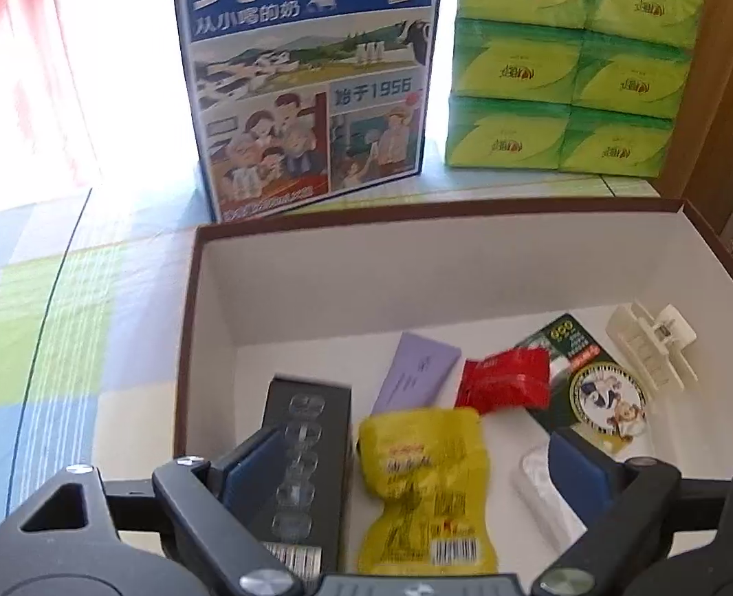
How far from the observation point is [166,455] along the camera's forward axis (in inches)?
12.51

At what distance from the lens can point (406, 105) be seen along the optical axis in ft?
1.503

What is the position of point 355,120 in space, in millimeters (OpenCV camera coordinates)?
(-12, -161, 446)

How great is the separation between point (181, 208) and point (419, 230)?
288 millimetres

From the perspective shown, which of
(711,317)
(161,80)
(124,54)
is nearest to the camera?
(711,317)

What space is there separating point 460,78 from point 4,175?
139.0 cm

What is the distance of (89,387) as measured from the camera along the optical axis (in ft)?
1.154

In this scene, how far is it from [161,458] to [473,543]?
0.687 ft

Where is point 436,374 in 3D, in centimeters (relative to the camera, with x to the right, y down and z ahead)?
(4.8, 5.3, 34.8)

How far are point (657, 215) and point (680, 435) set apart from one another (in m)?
0.163

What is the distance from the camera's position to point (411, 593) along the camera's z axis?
2.25 inches

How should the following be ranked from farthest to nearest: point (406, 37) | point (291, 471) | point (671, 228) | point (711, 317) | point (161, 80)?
point (161, 80)
point (406, 37)
point (671, 228)
point (711, 317)
point (291, 471)

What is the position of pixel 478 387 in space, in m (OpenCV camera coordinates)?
(0.073, 0.059, 0.329)

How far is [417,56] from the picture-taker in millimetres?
424

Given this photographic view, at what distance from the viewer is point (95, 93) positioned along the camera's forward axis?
1160 millimetres

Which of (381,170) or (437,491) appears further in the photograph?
(381,170)

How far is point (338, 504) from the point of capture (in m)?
0.220

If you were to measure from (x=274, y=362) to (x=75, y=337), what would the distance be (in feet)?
0.594

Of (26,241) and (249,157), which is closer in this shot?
(249,157)

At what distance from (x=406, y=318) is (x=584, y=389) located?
143 mm

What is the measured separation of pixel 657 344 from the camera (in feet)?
1.068

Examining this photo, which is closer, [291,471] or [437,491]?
[291,471]

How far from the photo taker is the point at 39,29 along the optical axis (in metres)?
0.977
